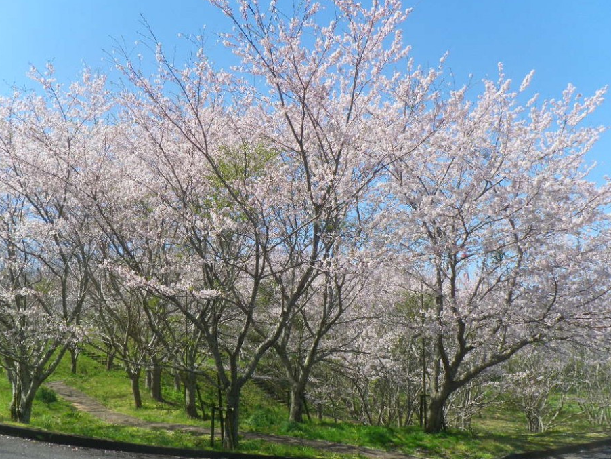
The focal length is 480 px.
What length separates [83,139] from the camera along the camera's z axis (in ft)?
34.6

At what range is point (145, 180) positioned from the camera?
9.88m

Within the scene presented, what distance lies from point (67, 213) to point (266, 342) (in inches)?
219

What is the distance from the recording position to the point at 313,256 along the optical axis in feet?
28.0

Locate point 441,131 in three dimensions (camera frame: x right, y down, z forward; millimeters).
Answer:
(2826, -2033, 10033)

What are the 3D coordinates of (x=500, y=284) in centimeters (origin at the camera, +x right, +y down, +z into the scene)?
(412, 116, 1023)

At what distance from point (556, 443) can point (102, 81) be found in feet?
42.2

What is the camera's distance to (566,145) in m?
10.1

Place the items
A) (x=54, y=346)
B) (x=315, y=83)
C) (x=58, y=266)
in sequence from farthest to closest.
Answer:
(x=58, y=266) > (x=54, y=346) > (x=315, y=83)

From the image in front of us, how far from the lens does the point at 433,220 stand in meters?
9.25

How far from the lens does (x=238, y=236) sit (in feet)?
33.7

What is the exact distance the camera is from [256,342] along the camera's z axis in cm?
1908

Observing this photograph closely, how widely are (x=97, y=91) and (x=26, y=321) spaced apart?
215 inches

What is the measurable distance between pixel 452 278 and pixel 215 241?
208 inches

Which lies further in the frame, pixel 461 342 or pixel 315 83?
pixel 461 342

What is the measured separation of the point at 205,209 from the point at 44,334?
430 centimetres

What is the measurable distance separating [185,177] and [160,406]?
36.6ft

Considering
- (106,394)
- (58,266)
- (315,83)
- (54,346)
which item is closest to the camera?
(315,83)

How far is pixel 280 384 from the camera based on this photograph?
20604 millimetres

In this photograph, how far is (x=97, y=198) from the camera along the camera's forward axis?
9.35 meters

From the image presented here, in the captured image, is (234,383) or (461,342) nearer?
(234,383)

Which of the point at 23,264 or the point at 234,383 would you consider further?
the point at 23,264

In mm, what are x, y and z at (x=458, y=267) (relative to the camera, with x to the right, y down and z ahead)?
(3552, 878, 11182)
